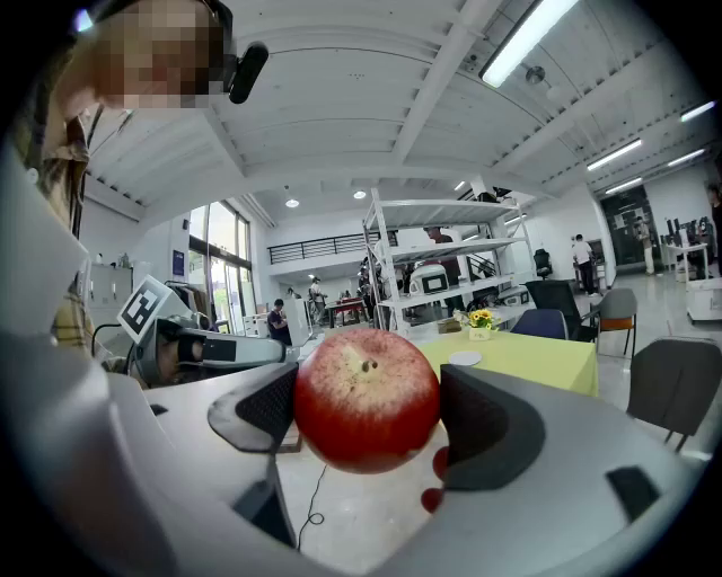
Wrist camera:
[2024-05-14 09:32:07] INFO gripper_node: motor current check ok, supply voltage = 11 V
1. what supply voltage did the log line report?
11 V
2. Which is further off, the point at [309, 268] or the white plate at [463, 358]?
point at [309, 268]
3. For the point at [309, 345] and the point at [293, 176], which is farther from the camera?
point at [309, 345]
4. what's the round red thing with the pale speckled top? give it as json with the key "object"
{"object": "apple"}
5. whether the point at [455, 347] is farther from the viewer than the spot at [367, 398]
yes
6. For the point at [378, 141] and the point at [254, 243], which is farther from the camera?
point at [254, 243]
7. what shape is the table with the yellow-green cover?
rectangular
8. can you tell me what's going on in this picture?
a gripper is holding a red apple up in a big white workshop-like room with shelves, tables, chairs and a few people in the background.
